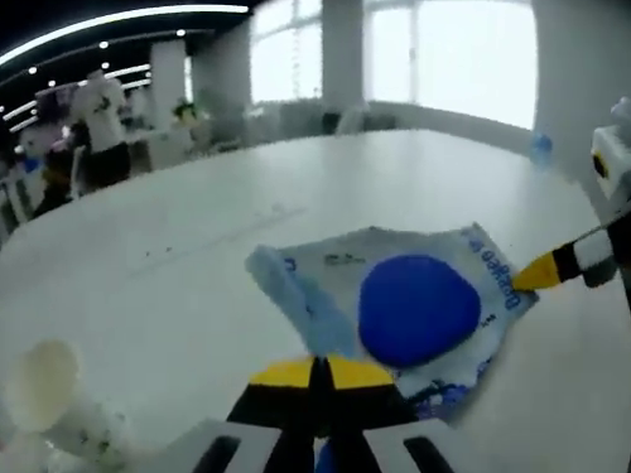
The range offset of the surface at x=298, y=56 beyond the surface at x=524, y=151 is 4.9ft.
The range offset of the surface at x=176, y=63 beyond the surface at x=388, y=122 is 5.5ft.
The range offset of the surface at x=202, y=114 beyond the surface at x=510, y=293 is 8.7ft.
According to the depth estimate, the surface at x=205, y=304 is 0.8ft from the camera.
